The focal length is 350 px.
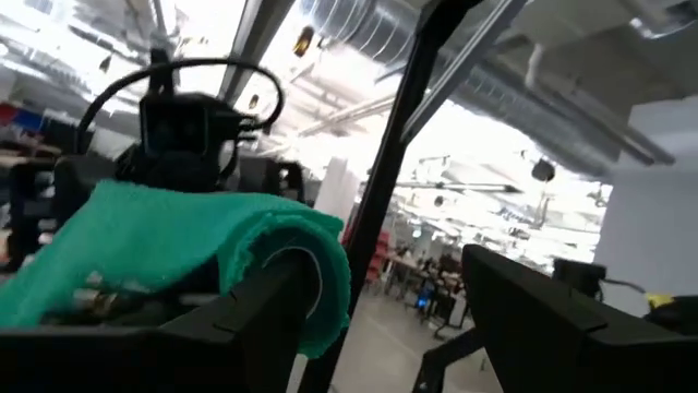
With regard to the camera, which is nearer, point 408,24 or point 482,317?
point 482,317

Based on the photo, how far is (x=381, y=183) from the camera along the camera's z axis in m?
0.533

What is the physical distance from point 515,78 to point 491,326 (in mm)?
3025

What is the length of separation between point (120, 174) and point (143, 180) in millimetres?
19

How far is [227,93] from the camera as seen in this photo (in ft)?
11.249

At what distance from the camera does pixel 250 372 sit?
6.1cm

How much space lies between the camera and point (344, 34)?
226.5 cm

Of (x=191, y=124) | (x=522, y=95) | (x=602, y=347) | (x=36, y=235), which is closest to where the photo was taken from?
(x=602, y=347)

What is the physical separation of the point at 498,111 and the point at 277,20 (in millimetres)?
1818

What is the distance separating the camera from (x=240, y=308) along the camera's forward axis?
0.065m

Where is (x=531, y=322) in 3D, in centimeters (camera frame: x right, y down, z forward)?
(3.6, 2.5, 7.1)

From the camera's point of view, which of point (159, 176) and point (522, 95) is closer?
point (159, 176)

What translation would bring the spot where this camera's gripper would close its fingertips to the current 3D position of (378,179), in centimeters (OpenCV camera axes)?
(3.1, -4.9, 42.3)

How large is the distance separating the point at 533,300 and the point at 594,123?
112.34 inches

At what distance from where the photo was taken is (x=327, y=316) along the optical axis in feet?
0.341

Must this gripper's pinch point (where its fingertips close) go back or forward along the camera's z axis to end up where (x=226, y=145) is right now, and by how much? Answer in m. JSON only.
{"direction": "forward", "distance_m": 0.171}

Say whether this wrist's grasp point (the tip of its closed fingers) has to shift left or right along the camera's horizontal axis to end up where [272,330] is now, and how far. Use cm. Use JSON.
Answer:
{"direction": "left", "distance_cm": 2.6}

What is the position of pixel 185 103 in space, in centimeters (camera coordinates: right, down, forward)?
(-12.0, -7.0, 25.6)

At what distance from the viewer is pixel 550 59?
2.001 m

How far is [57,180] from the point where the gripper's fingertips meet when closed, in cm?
21.1

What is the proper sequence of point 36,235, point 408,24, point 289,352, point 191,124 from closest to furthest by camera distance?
1. point 289,352
2. point 36,235
3. point 191,124
4. point 408,24

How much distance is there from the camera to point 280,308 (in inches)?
3.02

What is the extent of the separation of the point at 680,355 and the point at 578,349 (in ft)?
0.056

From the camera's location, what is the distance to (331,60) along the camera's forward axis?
328.1cm

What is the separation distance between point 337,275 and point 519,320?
4.9 cm

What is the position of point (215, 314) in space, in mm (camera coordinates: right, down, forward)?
(-24, 20, 62)

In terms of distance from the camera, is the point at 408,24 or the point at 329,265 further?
the point at 408,24
